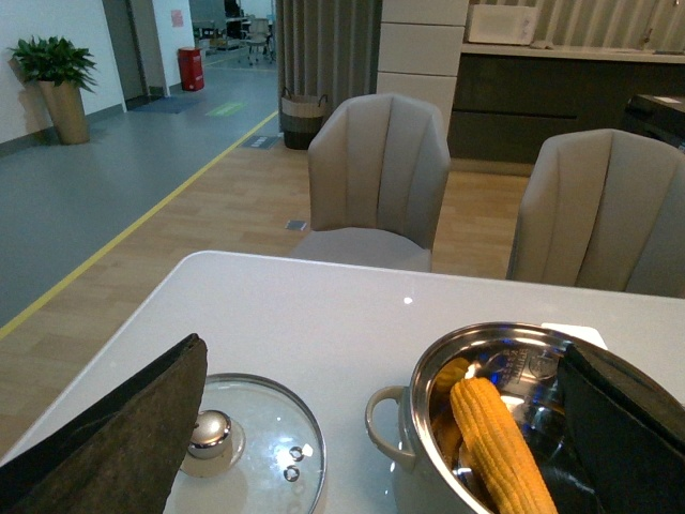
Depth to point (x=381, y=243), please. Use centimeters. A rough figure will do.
Point (x=381, y=243) sits about 150 centimeters away.
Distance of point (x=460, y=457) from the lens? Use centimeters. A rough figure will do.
Somewhere near 40 centimeters.
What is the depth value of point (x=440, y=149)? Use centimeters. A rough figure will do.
Around 132 centimeters.
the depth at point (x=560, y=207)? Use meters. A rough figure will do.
I'd say 1.10 meters.
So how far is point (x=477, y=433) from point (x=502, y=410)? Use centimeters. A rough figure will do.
I'd say 3 centimeters.
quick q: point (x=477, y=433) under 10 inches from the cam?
No
